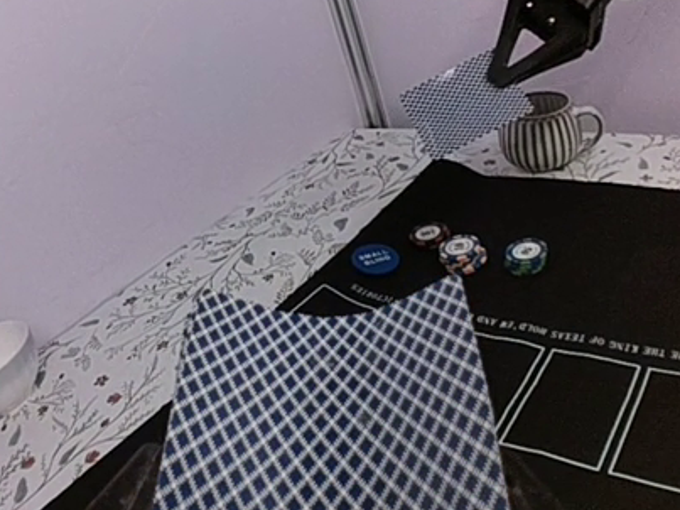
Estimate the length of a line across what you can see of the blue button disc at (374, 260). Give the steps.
Actual size ≈ 4.7 cm
Edges: (351, 260), (399, 260)
Apparent size = 399 - 351 = 48 px
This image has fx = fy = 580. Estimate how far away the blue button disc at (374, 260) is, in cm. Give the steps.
Distance = focal length × actual size / apparent size = 580 × 4.7 / 48 = 56.8 cm
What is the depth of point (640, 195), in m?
0.54
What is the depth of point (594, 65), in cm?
72.5
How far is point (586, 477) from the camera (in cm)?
29.2
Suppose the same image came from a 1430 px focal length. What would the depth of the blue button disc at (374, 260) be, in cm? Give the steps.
Distance = focal length × actual size / apparent size = 1430 × 4.7 / 48 = 140.0 cm
